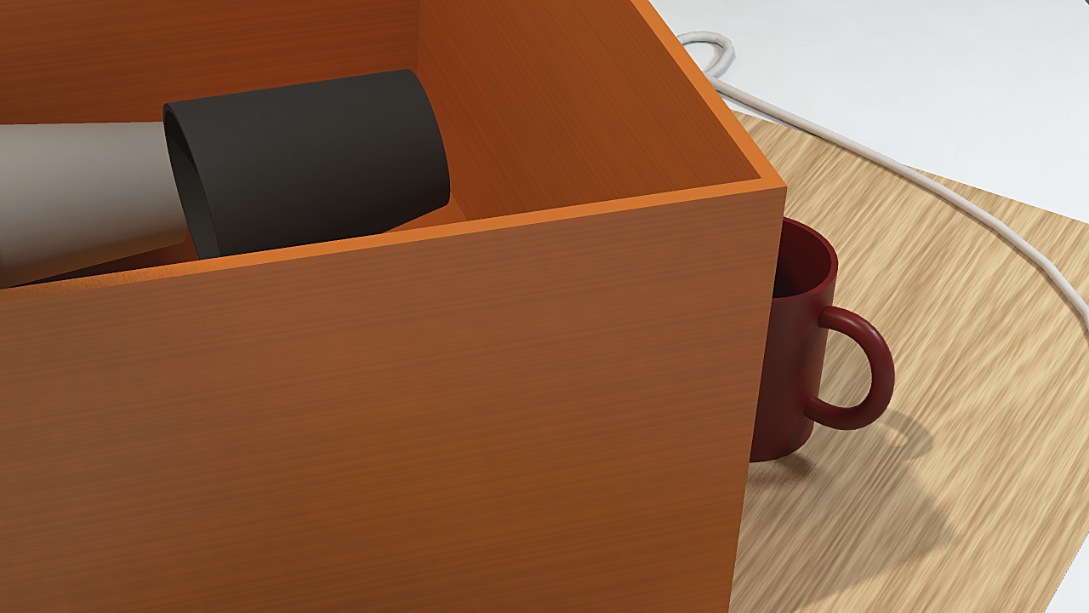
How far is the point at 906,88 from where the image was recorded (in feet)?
4.86

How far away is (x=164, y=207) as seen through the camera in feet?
4.12

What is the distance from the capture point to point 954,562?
46.00 inches

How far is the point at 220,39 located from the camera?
134.1 centimetres

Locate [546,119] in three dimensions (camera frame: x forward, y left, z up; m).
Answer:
(1.211, -0.001, 0.081)

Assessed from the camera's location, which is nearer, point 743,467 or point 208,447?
point 208,447

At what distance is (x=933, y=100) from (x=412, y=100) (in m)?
0.41

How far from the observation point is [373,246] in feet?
3.10

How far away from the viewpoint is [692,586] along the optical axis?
43.08 inches

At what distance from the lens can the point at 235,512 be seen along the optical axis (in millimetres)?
991

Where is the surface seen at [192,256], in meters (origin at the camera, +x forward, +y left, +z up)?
(1.307, 0.166, 0.023)

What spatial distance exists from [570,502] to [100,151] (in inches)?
12.76

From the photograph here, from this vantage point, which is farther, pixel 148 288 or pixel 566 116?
pixel 566 116

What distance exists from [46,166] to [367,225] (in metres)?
0.17

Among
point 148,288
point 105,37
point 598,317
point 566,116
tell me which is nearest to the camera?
point 148,288

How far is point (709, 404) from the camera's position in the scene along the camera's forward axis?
104.0 centimetres

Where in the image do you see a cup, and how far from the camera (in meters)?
(305, 162), 1.131 meters

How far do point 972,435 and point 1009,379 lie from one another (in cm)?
4.9
